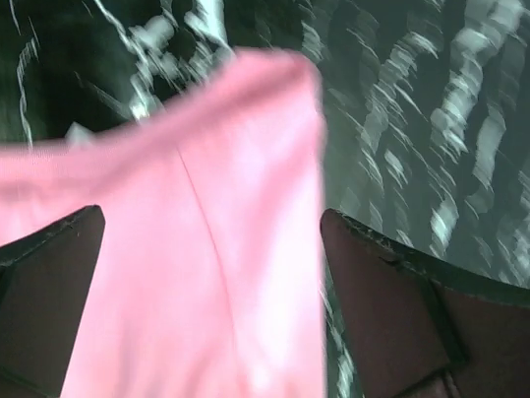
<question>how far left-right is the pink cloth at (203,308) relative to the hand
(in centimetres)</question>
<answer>0.7 centimeters to the left</answer>
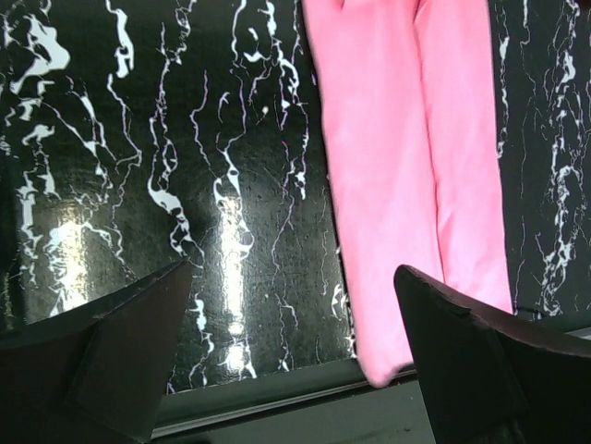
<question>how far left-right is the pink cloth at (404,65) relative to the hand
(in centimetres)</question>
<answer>11.6 centimeters to the right</answer>
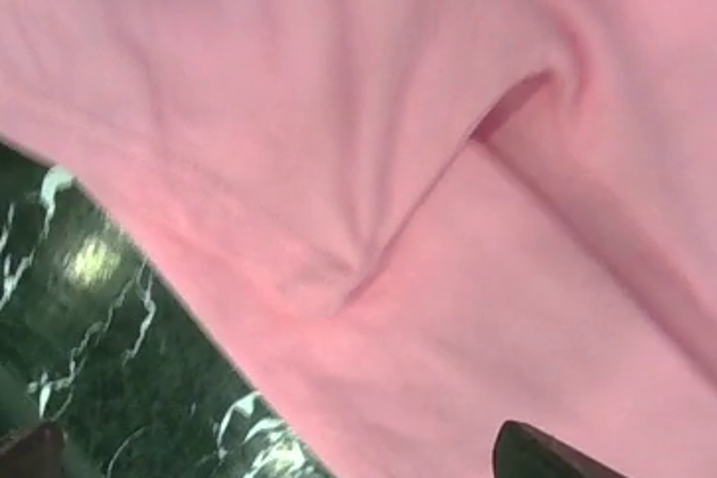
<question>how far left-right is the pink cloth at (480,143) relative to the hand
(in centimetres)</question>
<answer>6.2 centimeters to the right</answer>
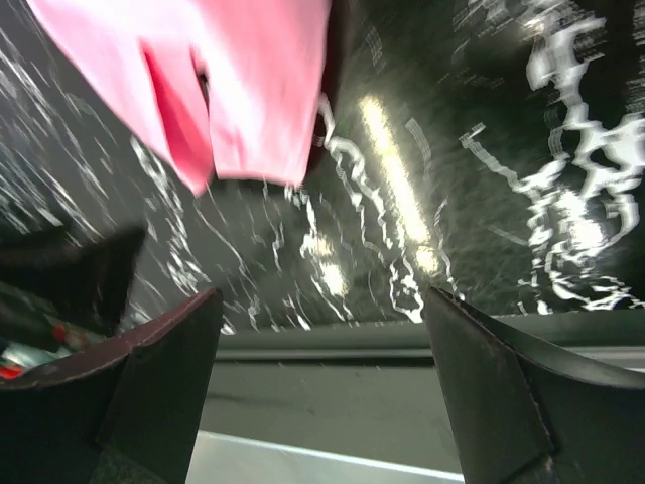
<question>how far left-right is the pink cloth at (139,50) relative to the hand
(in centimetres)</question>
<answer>12.6 centimeters to the left</answer>
